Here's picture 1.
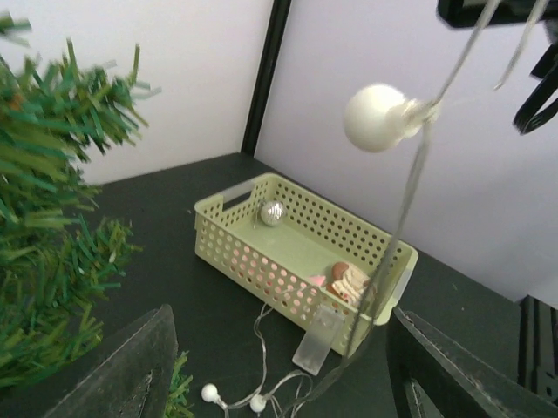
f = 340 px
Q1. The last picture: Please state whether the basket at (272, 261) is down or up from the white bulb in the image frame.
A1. Up

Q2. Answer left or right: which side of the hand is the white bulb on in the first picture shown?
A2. Left

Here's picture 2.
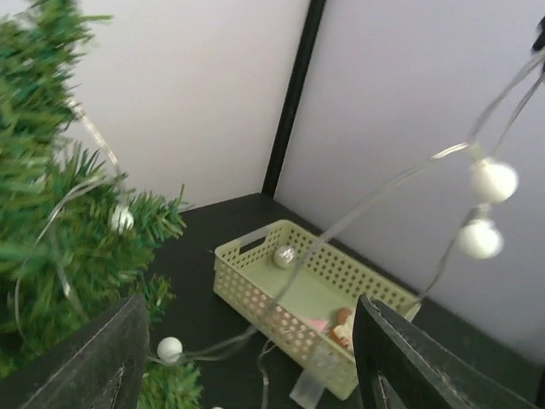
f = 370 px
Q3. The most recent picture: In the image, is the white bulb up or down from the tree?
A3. Up

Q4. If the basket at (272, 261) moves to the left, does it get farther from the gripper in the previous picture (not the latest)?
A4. Yes

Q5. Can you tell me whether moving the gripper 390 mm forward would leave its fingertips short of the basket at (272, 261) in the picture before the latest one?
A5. No

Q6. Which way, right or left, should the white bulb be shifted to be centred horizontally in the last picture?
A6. Left

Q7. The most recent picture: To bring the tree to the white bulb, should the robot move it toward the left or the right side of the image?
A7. Right

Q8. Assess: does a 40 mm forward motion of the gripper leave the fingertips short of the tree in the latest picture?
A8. Yes

